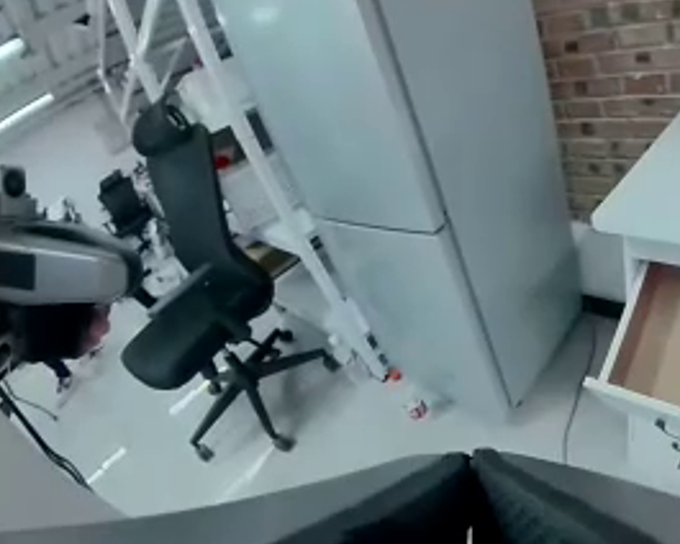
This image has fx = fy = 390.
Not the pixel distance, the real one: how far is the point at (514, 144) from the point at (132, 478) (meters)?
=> approximately 2.1 m
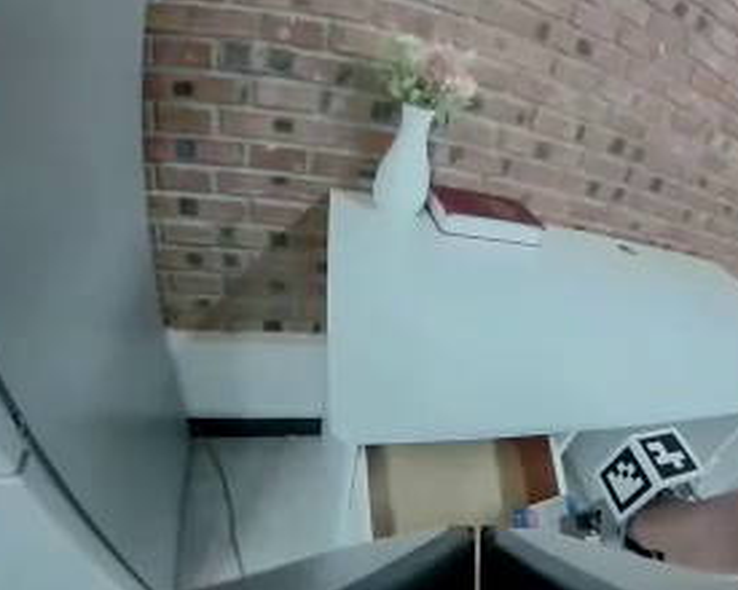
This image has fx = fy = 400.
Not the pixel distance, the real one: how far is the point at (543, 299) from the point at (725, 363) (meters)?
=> approximately 0.4 m
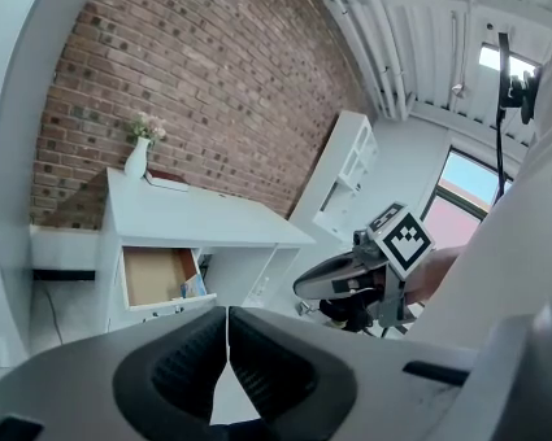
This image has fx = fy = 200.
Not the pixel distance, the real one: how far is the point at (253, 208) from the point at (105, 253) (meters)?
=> approximately 1.1 m
